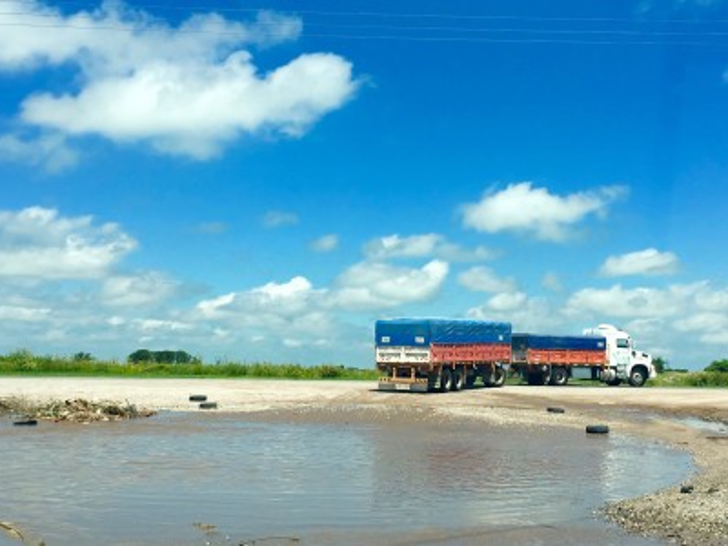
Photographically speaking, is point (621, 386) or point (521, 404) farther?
point (621, 386)

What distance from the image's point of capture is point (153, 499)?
16.2 m

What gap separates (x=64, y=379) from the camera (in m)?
62.9

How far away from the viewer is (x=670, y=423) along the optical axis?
34620 mm

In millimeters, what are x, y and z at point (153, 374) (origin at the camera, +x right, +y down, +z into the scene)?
(-15836, 7627, 73745)

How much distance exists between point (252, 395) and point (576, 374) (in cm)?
2467

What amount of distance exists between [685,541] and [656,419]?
2414 centimetres

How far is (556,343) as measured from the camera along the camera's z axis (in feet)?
200

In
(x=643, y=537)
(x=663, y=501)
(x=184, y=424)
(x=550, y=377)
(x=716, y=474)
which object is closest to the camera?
(x=643, y=537)

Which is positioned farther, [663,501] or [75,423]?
[75,423]

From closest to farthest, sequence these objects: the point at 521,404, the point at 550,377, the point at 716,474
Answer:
the point at 716,474 < the point at 521,404 < the point at 550,377

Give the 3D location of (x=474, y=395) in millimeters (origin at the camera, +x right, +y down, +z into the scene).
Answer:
(5403, 6032, 47736)

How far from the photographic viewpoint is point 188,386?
5506 cm

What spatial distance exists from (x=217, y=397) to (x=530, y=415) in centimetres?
1570

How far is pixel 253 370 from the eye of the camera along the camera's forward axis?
74195mm

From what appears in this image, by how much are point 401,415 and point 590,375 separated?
3017 centimetres

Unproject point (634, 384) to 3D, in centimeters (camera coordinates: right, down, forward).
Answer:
(1769, 734, 6355)

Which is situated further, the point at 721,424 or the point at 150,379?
the point at 150,379

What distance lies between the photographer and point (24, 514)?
586 inches

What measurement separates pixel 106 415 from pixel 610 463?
17273mm

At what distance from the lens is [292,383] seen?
61.5 meters

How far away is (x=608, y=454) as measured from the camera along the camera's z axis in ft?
78.9

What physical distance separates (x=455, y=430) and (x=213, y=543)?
17642 millimetres
